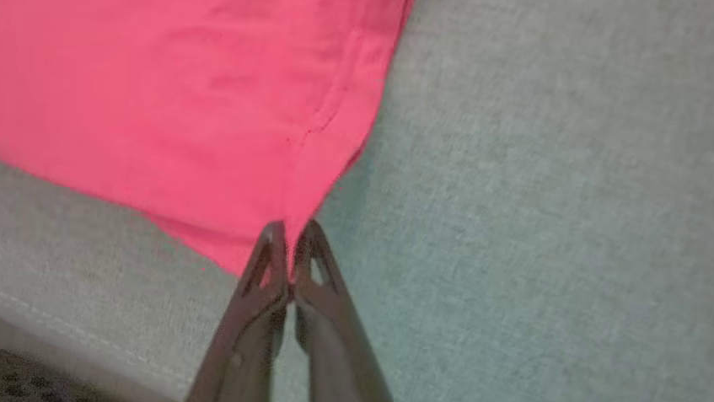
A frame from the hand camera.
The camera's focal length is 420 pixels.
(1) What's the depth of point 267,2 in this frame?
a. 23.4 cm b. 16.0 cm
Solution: b
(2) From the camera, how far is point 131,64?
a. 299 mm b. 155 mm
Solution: b
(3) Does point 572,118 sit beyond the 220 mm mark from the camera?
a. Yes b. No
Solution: b
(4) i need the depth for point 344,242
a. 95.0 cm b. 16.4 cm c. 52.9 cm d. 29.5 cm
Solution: b
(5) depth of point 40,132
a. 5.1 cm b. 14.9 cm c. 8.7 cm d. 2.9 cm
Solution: b
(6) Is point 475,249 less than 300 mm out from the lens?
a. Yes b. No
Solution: a
